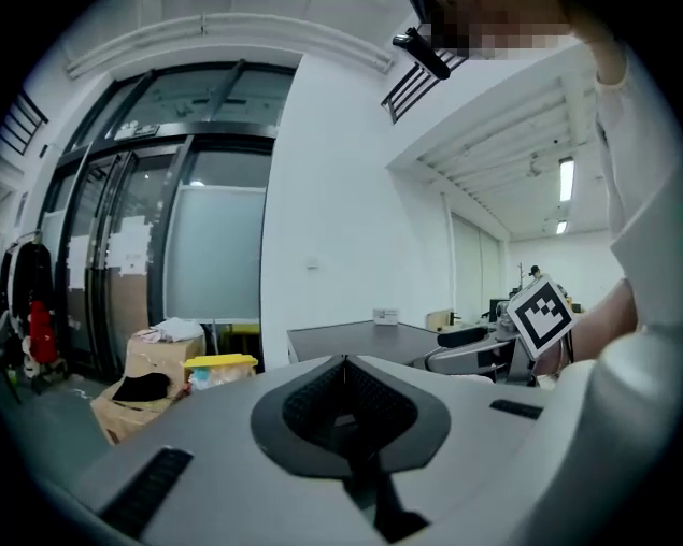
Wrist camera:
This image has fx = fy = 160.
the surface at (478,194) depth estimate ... 2.265 metres.
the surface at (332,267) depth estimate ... 1.317 metres.
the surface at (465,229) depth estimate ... 2.689 metres.
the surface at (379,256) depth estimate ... 1.522 metres.
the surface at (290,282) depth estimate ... 1.169 metres.
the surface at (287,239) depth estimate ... 1.177 metres.
